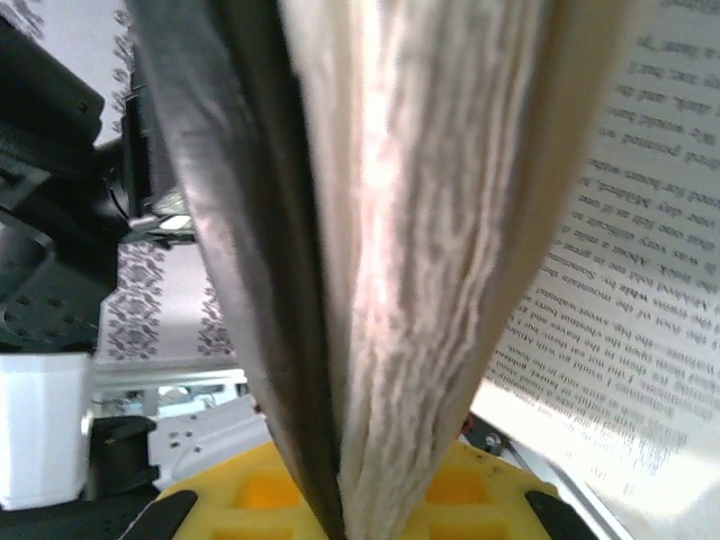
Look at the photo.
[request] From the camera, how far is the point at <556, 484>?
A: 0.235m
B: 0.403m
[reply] B
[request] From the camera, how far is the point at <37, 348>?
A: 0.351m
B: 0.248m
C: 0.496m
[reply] B
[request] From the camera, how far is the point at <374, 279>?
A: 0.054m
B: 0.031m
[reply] A
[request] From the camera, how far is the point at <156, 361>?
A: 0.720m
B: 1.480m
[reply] A
